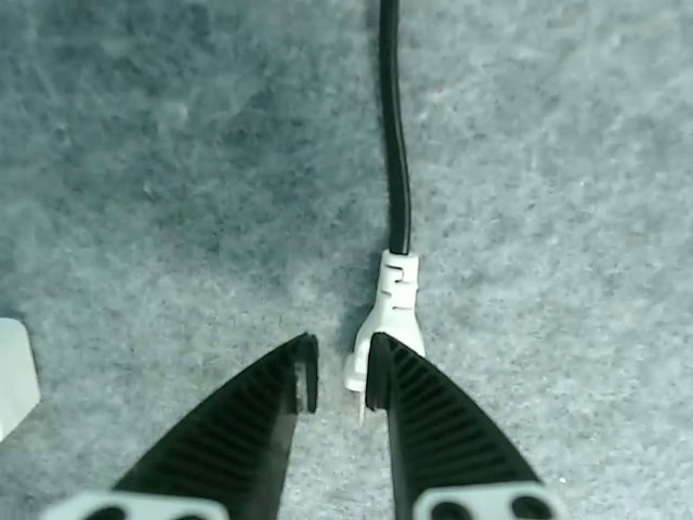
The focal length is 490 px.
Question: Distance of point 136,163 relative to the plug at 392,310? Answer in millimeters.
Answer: Just about 74 mm.

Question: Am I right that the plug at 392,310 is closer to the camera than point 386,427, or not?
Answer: Yes.

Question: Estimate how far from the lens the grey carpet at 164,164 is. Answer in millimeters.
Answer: Roughly 121 mm.

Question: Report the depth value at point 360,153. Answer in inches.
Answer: 4.8 in from the camera.

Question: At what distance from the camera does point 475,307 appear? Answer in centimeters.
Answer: I'd estimate 13.6 cm.

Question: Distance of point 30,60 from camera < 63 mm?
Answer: No.

